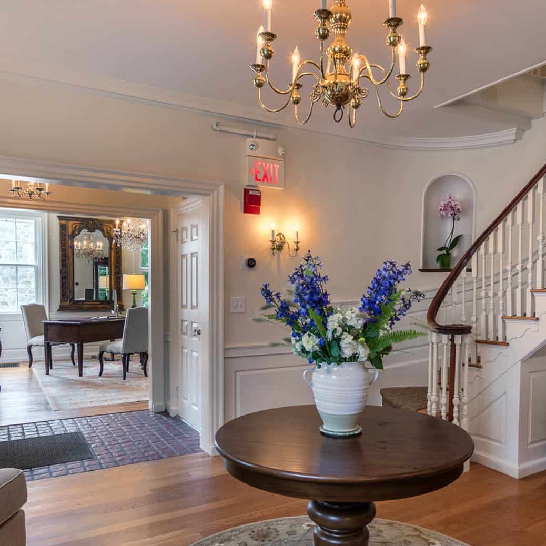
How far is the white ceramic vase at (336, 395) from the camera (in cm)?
196.0
